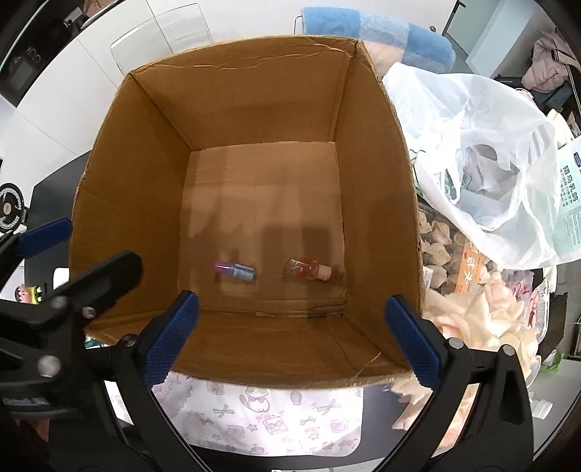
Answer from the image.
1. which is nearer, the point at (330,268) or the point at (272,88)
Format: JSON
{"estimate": "point at (272,88)"}
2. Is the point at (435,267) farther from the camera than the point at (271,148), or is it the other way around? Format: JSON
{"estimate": "point at (271,148)"}
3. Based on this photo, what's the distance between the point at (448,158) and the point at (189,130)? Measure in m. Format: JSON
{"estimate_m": 0.437}
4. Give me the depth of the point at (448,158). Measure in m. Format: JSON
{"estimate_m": 0.303}
